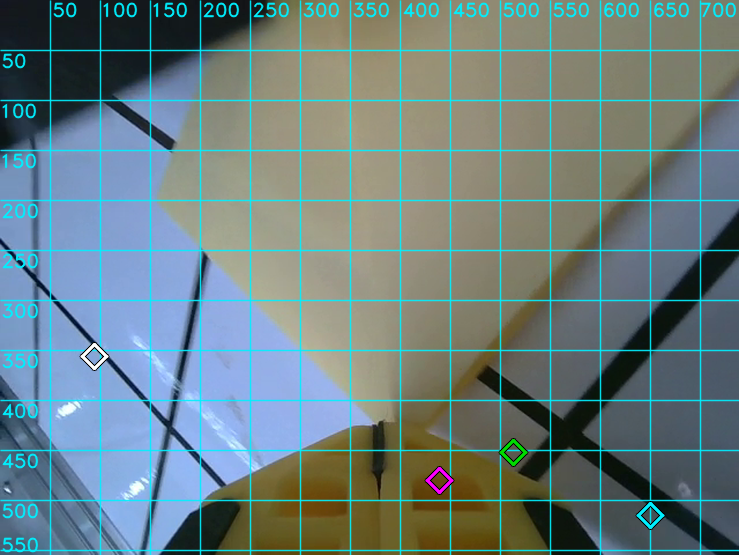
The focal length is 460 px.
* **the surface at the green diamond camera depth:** 9 centimeters
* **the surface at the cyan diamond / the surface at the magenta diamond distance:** 4 centimeters
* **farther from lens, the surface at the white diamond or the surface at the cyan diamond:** the surface at the white diamond
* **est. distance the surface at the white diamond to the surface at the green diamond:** 18 centimeters
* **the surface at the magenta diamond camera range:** 7 centimeters
